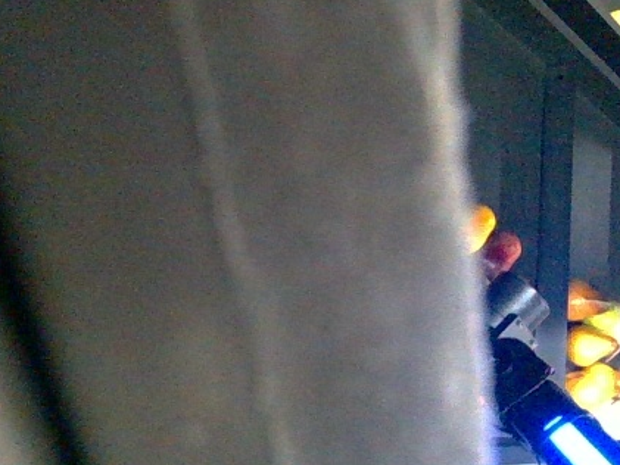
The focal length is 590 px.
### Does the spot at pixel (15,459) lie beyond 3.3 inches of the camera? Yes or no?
yes

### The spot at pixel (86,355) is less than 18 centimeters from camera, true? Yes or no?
yes

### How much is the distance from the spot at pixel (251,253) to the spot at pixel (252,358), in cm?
2.0 centimeters

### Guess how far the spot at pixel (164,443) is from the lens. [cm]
11.5 centimeters

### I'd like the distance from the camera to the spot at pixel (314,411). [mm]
110 millimeters

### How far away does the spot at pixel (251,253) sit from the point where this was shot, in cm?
10.9 centimeters

